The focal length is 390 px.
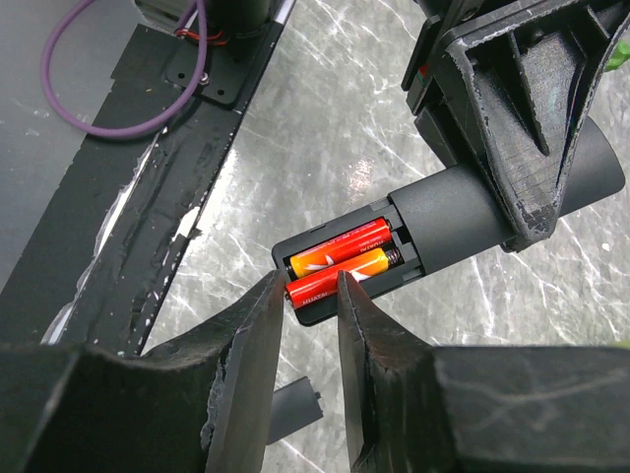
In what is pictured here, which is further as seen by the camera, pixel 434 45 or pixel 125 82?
pixel 125 82

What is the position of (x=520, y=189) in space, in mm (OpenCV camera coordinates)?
(78, -18, 152)

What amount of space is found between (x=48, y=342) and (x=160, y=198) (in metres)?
0.147

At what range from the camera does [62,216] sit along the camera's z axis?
12.99 inches

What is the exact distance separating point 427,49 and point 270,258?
9.50 inches

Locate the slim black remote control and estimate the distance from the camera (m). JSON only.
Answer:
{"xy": [492, 207], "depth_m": 0.158}

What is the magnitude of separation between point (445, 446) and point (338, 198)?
1.193ft

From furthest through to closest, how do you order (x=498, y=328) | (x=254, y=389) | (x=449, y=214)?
(x=498, y=328)
(x=449, y=214)
(x=254, y=389)

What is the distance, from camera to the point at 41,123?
342mm

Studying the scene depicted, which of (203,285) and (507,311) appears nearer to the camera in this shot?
(203,285)

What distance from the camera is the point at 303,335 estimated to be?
0.356 metres

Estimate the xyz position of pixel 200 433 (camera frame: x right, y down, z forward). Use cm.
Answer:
(-1.9, 3.1, 6.0)

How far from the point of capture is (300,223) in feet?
1.235

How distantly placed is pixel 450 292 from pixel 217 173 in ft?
0.852

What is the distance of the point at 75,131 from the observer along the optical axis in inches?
13.63

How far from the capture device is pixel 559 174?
15.3 centimetres

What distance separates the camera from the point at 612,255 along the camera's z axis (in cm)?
44.5

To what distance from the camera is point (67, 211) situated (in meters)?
0.331
